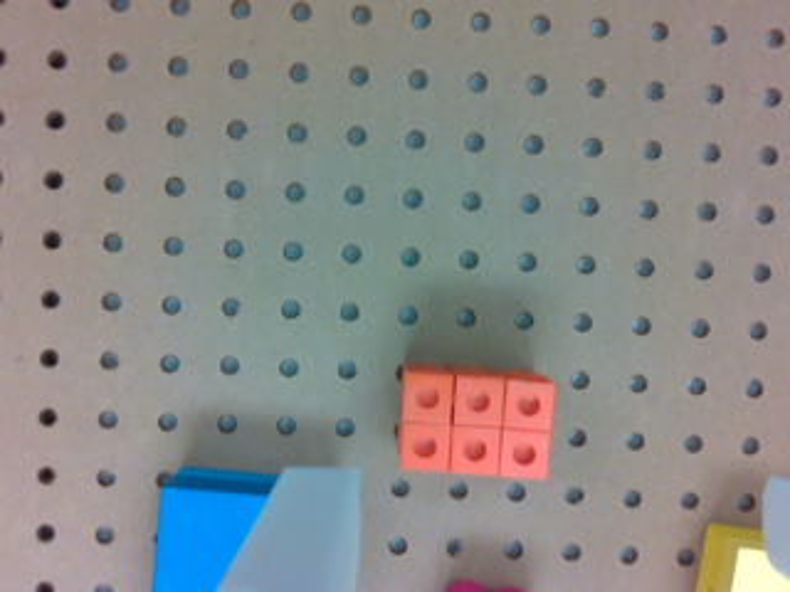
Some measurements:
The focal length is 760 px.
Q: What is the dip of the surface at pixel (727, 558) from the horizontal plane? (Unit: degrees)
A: 89
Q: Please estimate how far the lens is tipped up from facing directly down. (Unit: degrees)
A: 2
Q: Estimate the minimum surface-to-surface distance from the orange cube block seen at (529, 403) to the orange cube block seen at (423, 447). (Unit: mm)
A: 21
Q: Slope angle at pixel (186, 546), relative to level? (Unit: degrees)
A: 2
